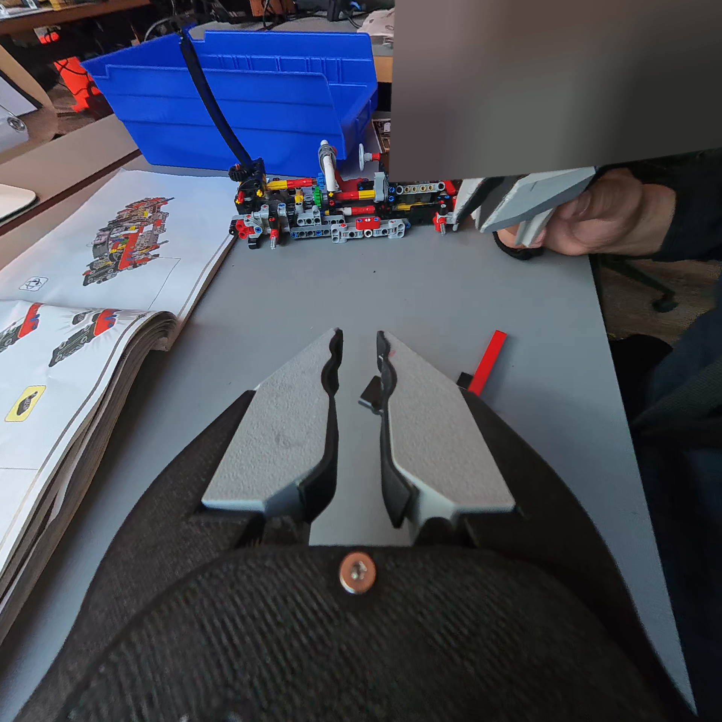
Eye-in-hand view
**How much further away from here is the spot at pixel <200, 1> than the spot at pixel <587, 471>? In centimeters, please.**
approx. 150.4 centimeters

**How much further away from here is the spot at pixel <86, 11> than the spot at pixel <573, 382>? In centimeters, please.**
approx. 107.5 centimeters

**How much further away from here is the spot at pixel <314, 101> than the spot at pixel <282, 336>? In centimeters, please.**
approx. 7.9 centimeters

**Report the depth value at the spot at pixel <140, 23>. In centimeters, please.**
approx. 157.8 centimeters

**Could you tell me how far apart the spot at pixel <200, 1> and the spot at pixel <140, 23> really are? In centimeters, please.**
approx. 36.4 centimeters

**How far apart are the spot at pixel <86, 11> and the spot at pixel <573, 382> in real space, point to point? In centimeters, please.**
approx. 225.0 centimeters

